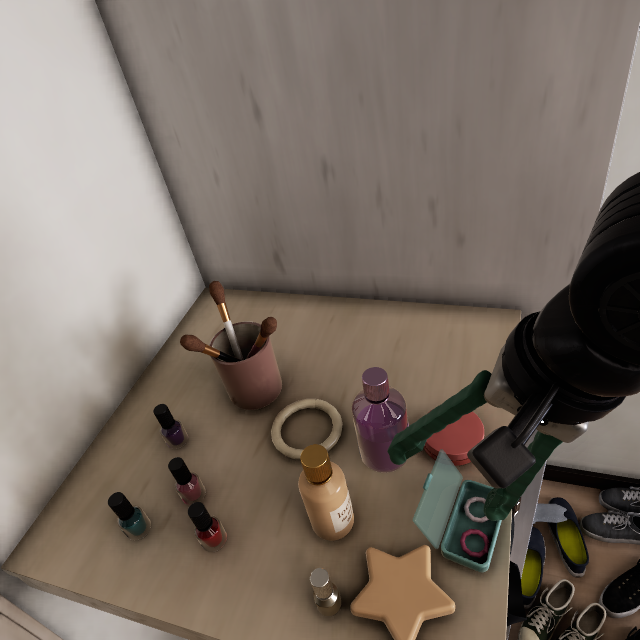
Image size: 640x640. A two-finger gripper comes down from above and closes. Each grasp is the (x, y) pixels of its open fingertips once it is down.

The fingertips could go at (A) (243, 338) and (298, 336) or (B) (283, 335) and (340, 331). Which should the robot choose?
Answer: A

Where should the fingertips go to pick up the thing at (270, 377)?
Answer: [[245, 342], [295, 332]]

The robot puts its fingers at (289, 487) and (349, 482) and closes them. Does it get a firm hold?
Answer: Yes

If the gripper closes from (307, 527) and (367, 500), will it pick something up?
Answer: No

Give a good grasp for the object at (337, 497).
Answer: [[294, 488], [348, 471]]

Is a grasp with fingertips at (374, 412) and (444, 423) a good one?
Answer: No

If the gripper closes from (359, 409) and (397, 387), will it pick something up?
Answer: Yes

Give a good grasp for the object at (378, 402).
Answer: [[353, 400], [401, 395]]

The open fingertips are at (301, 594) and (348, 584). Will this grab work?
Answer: Yes

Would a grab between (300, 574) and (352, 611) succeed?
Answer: Yes

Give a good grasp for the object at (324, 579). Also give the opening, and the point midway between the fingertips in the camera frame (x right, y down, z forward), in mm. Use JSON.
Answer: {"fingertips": [[304, 605], [346, 585]], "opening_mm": 38, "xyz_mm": [5, 231, 432]}

